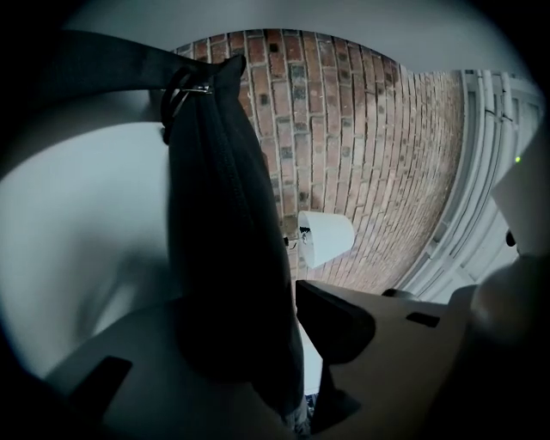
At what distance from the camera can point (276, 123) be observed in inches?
14.53

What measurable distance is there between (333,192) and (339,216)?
131 mm

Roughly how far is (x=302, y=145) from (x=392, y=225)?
0.79 m

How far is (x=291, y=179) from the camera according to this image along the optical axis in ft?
1.56

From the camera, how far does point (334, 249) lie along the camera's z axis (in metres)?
0.41

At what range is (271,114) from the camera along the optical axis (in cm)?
35.3

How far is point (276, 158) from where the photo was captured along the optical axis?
16.93 inches

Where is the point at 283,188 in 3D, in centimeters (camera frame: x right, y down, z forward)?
(2.9, -11.6, 49.2)

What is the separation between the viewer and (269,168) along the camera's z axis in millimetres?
445

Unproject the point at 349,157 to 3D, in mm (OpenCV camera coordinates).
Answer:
(294, -243, 450)

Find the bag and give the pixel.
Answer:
(218,257)

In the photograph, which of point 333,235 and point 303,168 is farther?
point 303,168

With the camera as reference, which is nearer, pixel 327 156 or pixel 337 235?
pixel 337 235

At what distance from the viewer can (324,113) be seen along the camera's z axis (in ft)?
1.18

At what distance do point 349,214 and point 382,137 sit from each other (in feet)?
1.28

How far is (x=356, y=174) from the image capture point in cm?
48.8

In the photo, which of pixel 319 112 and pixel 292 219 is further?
pixel 292 219

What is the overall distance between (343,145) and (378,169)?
0.757 ft
